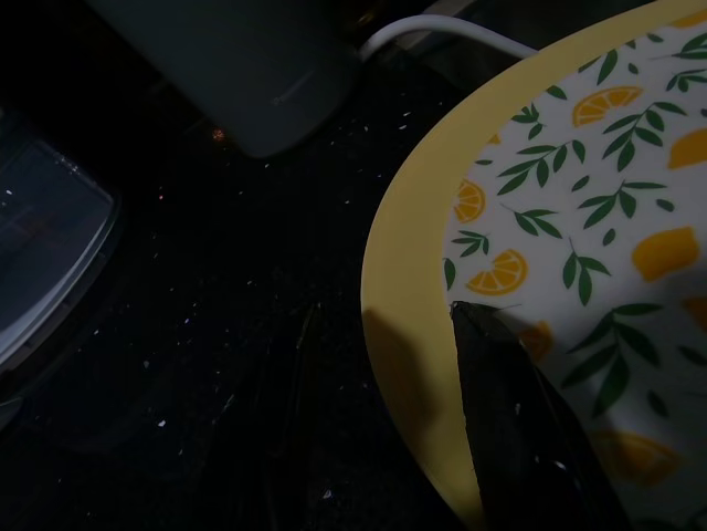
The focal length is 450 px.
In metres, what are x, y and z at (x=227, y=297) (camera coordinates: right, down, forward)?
(-0.068, 0.016, 0.233)

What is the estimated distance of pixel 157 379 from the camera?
0.219 meters

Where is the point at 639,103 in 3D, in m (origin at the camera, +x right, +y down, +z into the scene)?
(0.084, -0.048, 0.131)

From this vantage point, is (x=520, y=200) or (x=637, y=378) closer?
(x=637, y=378)

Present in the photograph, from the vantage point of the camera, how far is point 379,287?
0.136 metres

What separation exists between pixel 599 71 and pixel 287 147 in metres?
0.208

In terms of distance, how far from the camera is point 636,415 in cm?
9.0

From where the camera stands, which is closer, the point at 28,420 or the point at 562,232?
the point at 562,232

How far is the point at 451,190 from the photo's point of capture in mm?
147

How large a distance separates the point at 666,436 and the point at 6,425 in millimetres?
341

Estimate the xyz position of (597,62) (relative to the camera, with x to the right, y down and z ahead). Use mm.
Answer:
(80, -68, 148)

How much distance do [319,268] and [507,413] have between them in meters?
0.141

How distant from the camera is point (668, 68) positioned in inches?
5.19

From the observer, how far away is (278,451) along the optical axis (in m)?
0.068

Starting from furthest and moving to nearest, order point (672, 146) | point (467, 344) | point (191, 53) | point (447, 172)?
1. point (191, 53)
2. point (447, 172)
3. point (672, 146)
4. point (467, 344)

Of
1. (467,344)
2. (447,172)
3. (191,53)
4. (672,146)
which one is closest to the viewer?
(467,344)

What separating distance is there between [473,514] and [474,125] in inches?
4.87

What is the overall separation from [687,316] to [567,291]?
2.5 cm

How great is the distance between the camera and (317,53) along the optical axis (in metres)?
0.281

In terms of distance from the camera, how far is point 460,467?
96 millimetres

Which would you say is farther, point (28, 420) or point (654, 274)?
point (28, 420)

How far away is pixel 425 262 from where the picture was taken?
0.441 feet

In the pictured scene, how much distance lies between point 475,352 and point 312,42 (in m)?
0.250
